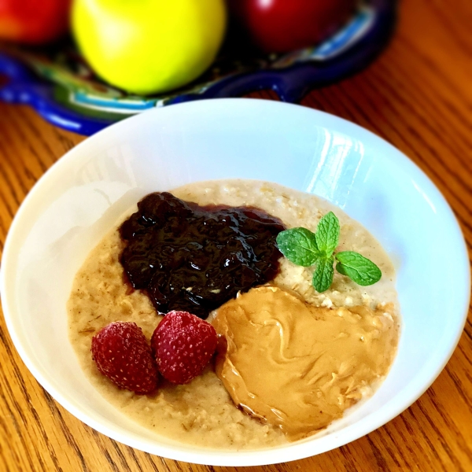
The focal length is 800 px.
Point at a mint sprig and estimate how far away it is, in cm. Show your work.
Pixel: (325, 256)
Opposite edges: (280, 232), (378, 280)
Span in the image = √((378 − 280)² + (280 − 232)²) = 109 px
Real span ≈ 4.0 cm
Depth = focal length × real span / span in the image = 800 × 4.0 / 109 = 29.4 cm
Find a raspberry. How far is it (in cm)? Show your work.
Pixel: (125, 357)
Opposite edges: (104, 327), (151, 391)
Span in the image = √((151 − 104)² + (391 − 327)²) = 79 px
Real span ≈ 2.6 cm
Depth = focal length × real span / span in the image = 800 × 2.6 / 79 = 26.3 cm
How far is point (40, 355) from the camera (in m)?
0.256
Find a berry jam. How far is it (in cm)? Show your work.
Pixel: (197, 252)
Opposite edges: (123, 252), (280, 253)
Span in the image = √((280 − 123)² + (253 − 252)²) = 157 px
Real span ≈ 5.9 cm
Depth = focal length × real span / span in the image = 800 × 5.9 / 157 = 30.1 cm
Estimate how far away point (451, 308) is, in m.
0.266
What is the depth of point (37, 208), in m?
0.285
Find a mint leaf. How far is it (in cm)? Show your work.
Pixel: (357, 267)
Opposite edges: (336, 256), (379, 279)
Span in the image = √((379 − 336)² + (279 − 256)²) = 49 px
Real span ≈ 1.8 cm
Depth = focal length × real span / span in the image = 800 × 1.8 / 49 = 29.4 cm
